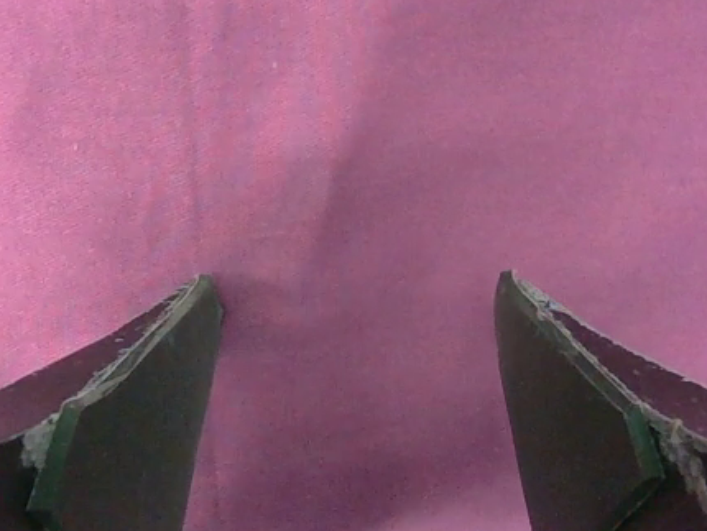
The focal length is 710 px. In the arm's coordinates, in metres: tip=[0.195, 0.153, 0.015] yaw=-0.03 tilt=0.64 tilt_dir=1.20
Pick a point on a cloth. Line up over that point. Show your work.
Cloth: pixel (347, 61)
Going straight down, the gripper lands at: (347, 282)
Gap right in the image ≈ 0.001 m
Gap up in the image ≈ 0.047 m
Image right, in the arm's axes = (cos(yaw), sin(yaw)) = (cos(-0.03), sin(-0.03)) = (1.000, -0.030)
Image up, in the arm's axes = (-sin(yaw), cos(yaw)) = (0.030, 1.000)
Move = gap right × image right + gap up × image up = 0.001 × (1.000, -0.030) + 0.047 × (0.030, 1.000) = (0.002, 0.047) m
Goal = tip + move = (0.195, 0.153) + (0.002, 0.047) = (0.197, 0.200) m
Length of the move = √(0.002² + 0.047²) = 0.047 m
Lined up already (within 0.02 m)? 0.047 ≥ 0.02, so no
